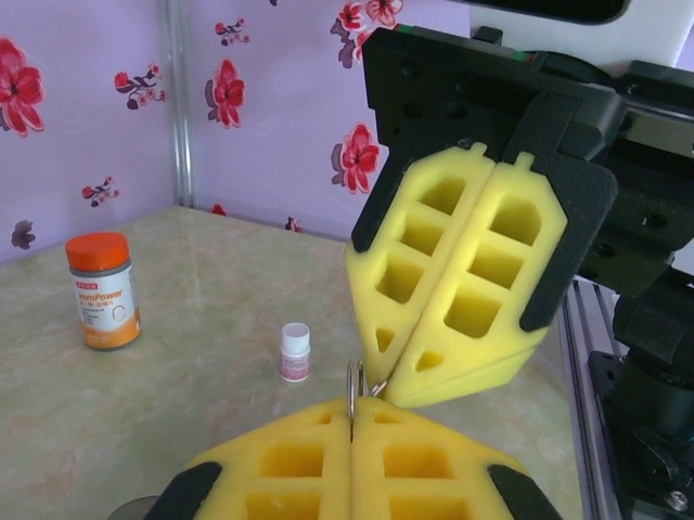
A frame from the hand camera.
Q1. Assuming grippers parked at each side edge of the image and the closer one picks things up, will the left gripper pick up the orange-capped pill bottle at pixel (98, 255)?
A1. yes

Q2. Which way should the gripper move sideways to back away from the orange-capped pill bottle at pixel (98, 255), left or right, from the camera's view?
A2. right

